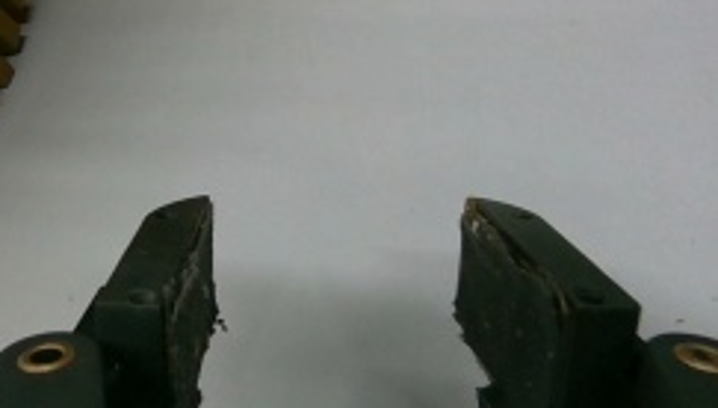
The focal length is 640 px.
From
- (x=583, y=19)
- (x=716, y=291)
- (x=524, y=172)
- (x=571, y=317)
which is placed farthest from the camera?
(x=583, y=19)

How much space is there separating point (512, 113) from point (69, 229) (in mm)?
115

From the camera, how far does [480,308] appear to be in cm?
9.3

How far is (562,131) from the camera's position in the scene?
0.526 feet

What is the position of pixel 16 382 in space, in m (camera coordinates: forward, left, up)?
(0.060, 0.034, -0.018)

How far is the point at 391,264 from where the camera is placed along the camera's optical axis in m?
0.14

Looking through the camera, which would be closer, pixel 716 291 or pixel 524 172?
pixel 716 291

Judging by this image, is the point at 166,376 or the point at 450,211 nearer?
the point at 166,376

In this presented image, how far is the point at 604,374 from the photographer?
72 millimetres

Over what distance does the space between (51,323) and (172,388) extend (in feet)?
0.26

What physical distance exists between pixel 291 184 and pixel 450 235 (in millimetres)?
41

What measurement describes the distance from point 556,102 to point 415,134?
0.04 meters

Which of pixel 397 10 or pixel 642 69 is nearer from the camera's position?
pixel 642 69

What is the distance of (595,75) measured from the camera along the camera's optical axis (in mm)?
171

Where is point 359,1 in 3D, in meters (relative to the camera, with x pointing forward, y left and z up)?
(0.202, 0.001, 0.063)

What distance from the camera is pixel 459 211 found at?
14.9 cm

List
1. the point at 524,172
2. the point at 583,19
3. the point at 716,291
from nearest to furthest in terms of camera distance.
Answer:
the point at 716,291, the point at 524,172, the point at 583,19

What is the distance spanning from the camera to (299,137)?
0.17 meters

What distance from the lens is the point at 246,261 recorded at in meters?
0.14

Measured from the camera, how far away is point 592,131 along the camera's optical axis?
0.523 ft

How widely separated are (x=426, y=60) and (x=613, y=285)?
118 mm

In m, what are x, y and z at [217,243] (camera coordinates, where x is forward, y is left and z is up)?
(0.149, 0.034, -0.009)

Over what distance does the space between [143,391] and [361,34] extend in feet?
0.46
